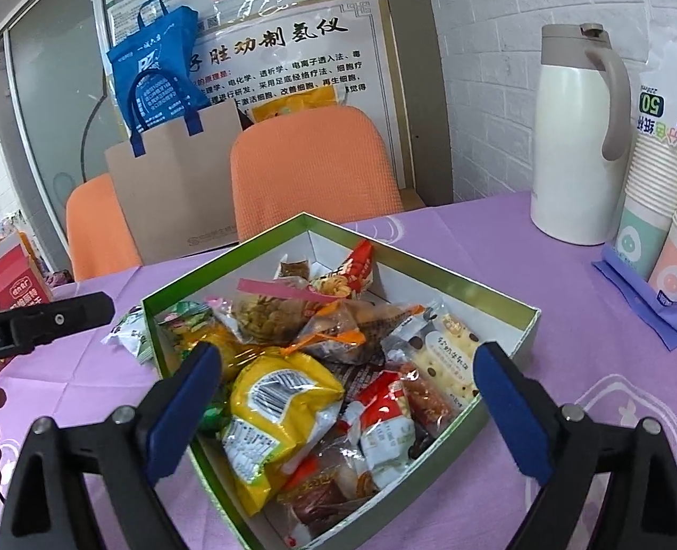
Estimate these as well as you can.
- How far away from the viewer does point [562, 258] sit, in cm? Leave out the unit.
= 30.9
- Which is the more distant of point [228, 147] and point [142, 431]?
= point [228, 147]
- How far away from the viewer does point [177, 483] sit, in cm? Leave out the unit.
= 19.3
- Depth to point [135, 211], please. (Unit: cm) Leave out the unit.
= 79.6
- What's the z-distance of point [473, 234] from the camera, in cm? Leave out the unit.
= 38.8
